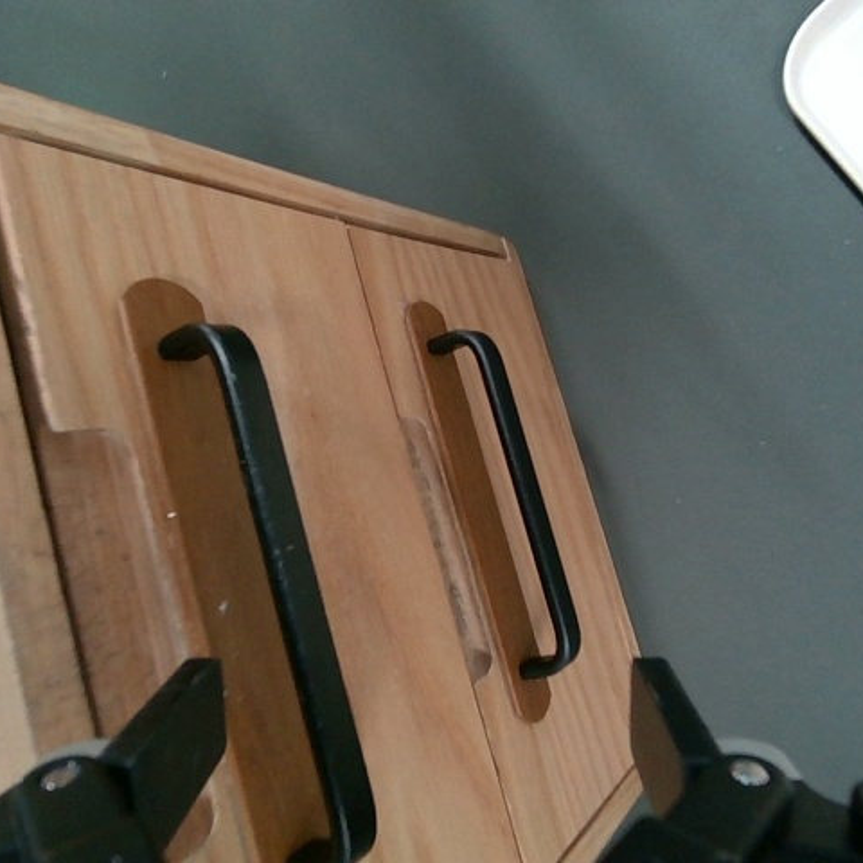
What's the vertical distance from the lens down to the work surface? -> 40.8 centimetres.
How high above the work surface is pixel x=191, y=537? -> 28.6 centimetres.
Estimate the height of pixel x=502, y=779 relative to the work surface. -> 17.5 centimetres.
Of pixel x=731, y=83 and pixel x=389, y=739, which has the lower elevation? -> Pixel x=731, y=83.
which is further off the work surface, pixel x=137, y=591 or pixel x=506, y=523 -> Pixel x=137, y=591.
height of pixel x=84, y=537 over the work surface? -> 31.3 centimetres.
